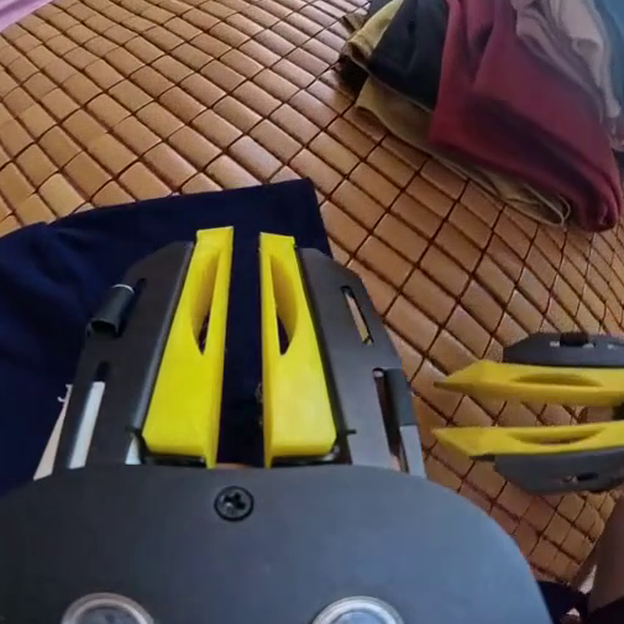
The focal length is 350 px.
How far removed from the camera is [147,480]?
5.3 centimetres

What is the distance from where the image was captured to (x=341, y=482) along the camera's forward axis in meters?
0.060

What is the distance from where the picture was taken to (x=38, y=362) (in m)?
0.200

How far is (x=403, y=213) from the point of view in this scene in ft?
1.024

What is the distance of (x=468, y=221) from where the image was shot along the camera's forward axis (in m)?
0.325

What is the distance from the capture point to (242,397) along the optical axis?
0.254 meters

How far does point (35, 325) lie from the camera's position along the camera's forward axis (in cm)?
19.5

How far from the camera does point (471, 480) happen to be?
283 mm
